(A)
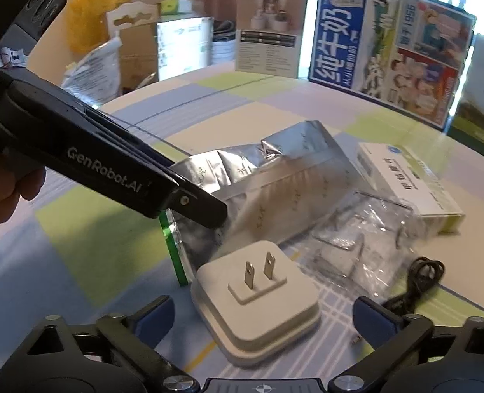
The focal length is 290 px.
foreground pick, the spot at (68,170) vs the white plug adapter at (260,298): The spot at (68,170)
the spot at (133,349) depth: 6.7 cm
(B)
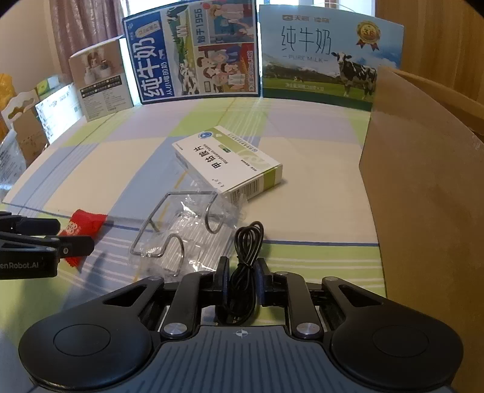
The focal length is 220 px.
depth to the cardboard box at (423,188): 10.2 cm
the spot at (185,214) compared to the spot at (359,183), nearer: The spot at (185,214)
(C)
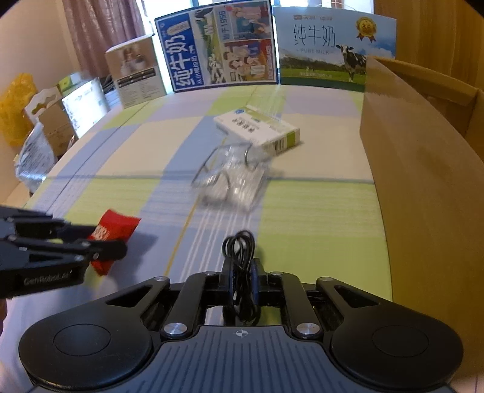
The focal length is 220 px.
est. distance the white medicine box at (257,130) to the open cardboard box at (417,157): 21.0 cm
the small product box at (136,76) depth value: 47.4 cm
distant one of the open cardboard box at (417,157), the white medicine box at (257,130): The white medicine box
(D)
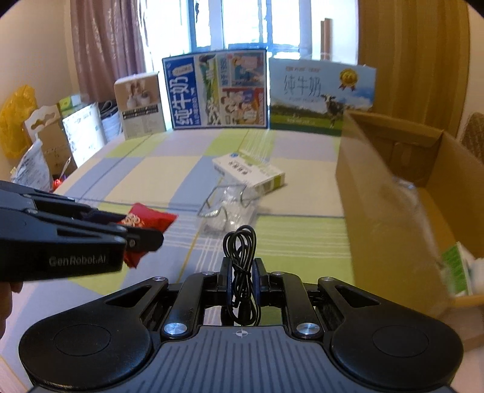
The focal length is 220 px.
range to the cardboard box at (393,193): 14.1 cm
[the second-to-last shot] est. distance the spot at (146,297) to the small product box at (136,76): 60.4 cm
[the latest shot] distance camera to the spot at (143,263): 26.1 cm
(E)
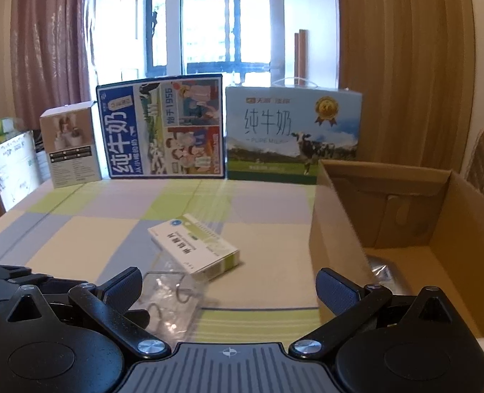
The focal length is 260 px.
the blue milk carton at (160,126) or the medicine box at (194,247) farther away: The blue milk carton
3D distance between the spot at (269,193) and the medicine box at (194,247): 23.6 cm
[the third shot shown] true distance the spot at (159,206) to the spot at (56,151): 117.4 cm
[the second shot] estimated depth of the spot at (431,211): 9.3 cm
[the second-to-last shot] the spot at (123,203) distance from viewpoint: 36.5 cm
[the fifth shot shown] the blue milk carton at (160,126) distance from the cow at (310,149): 31.3 cm
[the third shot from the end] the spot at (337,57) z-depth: 38.1 cm
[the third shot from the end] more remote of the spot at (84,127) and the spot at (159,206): The spot at (84,127)
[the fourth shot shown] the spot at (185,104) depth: 57.0 cm
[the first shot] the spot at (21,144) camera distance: 7.8 cm
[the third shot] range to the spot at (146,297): 7.2 cm
